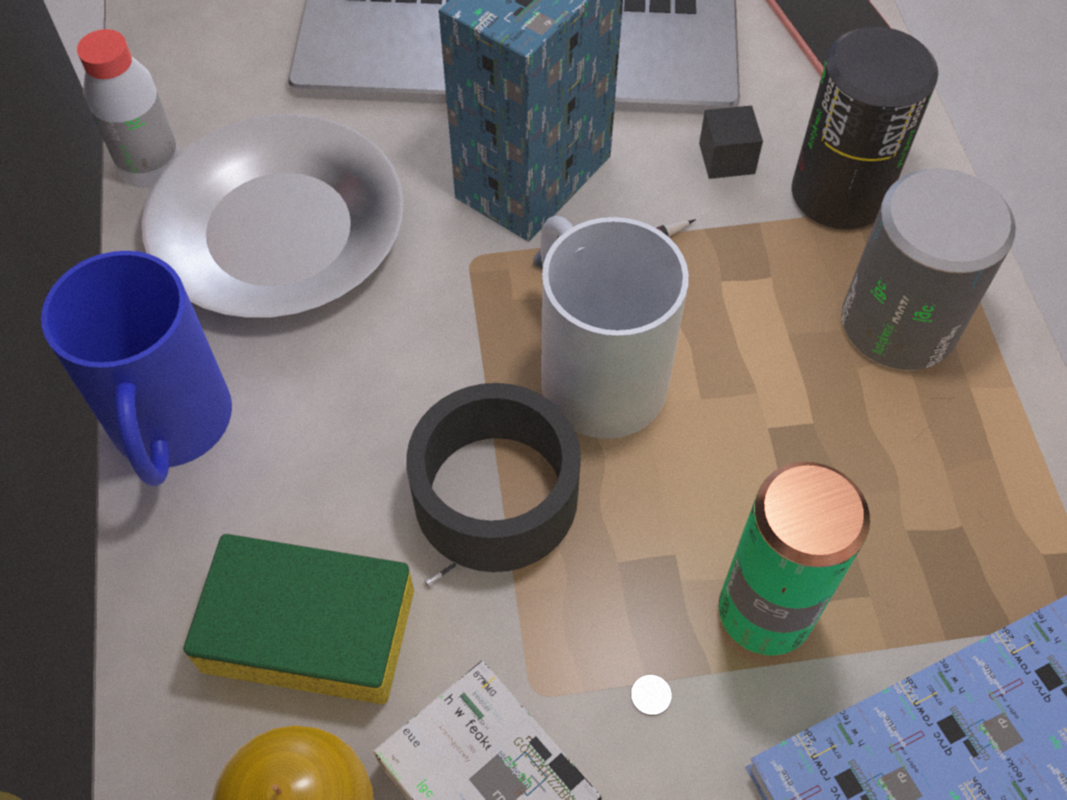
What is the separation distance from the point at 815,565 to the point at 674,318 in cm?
16.2

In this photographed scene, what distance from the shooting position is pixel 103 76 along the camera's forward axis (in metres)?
0.736

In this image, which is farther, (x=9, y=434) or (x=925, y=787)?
(x=9, y=434)

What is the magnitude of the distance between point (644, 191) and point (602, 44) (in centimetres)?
12.4

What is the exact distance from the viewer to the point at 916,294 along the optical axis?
672 millimetres

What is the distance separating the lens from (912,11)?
6.919ft

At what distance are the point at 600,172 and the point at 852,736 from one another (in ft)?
1.347

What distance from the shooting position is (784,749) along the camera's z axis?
603 millimetres

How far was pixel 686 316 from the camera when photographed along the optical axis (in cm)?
76.1

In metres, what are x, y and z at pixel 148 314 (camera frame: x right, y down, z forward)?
(-0.225, -0.050, 0.694)

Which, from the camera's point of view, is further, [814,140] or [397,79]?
[397,79]

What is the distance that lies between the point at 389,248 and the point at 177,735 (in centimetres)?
32.0

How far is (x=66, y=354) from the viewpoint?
0.613m

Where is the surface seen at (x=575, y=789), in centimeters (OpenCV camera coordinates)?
(2.1, 19.2, 58.4)

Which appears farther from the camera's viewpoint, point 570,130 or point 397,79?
point 397,79

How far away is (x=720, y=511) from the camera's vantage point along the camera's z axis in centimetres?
69.1

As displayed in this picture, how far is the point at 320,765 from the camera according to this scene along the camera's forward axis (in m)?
0.553
